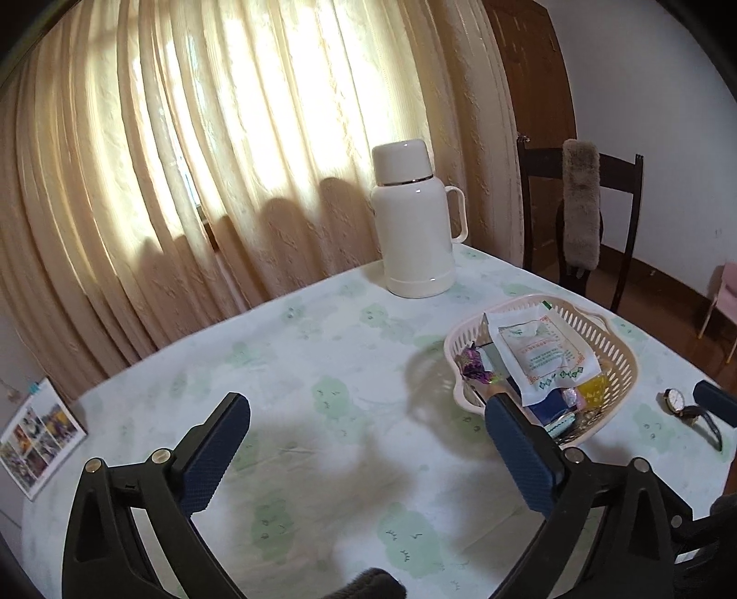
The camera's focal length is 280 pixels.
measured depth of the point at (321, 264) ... 37.9 in.
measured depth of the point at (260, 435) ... 11.3 in.
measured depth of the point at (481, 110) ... 34.2 in.
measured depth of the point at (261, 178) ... 31.0 in.
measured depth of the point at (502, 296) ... 15.9 in.
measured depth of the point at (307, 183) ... 31.6 in.
